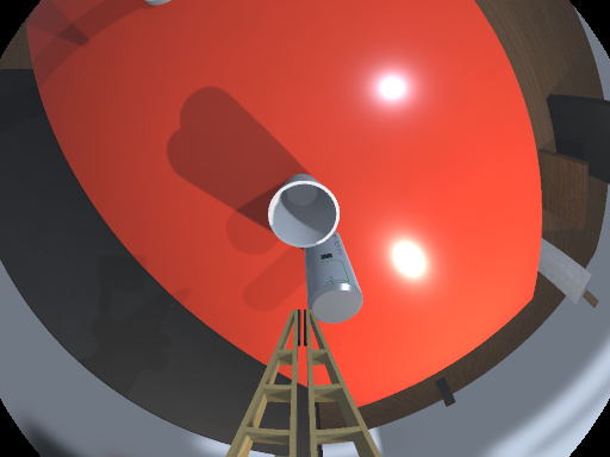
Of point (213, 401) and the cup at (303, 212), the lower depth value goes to the cup at (303, 212).
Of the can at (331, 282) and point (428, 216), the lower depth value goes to the can at (331, 282).
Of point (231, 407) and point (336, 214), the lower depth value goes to point (336, 214).
